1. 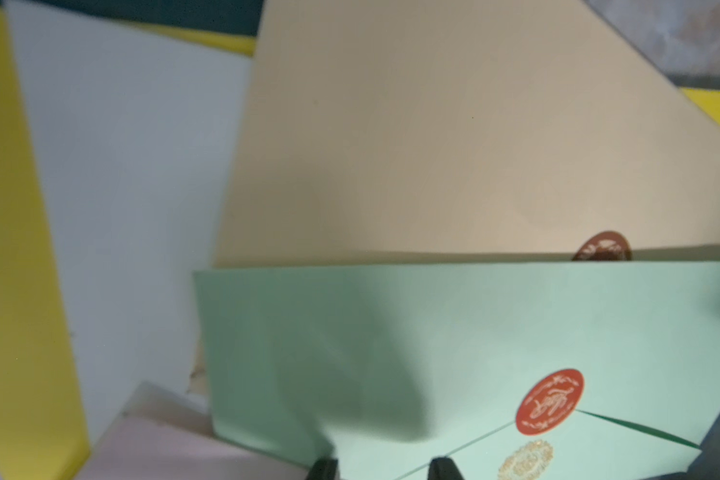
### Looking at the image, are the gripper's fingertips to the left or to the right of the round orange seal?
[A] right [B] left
[B] left

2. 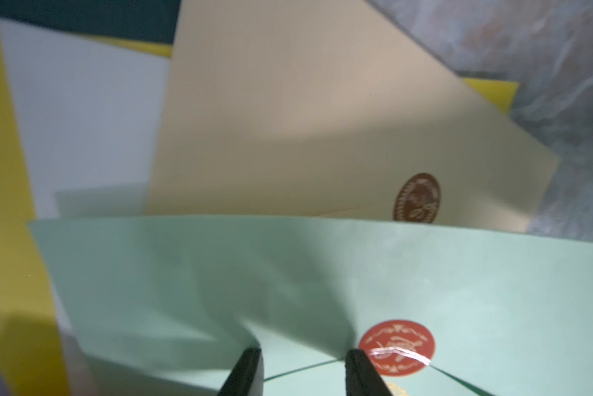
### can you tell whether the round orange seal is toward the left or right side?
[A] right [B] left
[A] right

